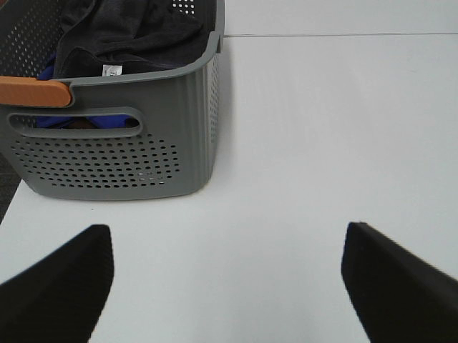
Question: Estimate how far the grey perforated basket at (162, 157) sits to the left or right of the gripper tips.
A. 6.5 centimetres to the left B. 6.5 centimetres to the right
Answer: A. 6.5 centimetres to the left

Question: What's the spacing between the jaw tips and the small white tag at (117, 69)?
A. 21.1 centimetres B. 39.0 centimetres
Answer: B. 39.0 centimetres

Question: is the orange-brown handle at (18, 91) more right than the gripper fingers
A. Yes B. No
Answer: B. No

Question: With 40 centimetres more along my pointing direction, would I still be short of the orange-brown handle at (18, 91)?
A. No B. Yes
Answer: A. No

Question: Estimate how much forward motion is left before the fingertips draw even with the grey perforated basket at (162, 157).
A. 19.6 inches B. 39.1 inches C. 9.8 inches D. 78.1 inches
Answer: C. 9.8 inches

